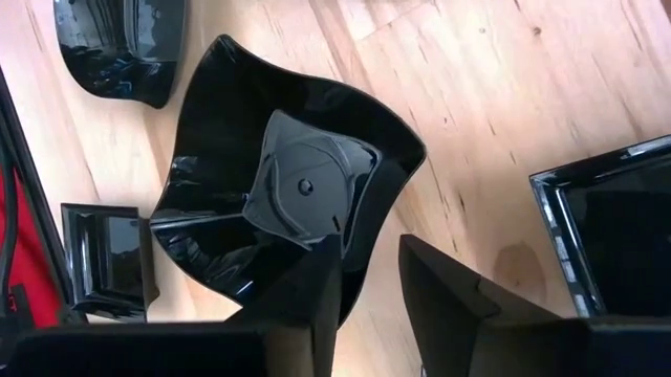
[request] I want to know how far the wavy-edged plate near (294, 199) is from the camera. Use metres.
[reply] 0.130 metres
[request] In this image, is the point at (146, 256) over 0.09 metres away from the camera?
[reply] yes
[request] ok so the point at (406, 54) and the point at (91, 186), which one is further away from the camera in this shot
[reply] the point at (91, 186)
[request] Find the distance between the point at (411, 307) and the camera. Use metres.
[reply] 0.091 metres
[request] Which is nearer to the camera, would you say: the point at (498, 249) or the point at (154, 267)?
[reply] the point at (498, 249)
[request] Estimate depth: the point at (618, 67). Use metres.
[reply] 0.105 metres
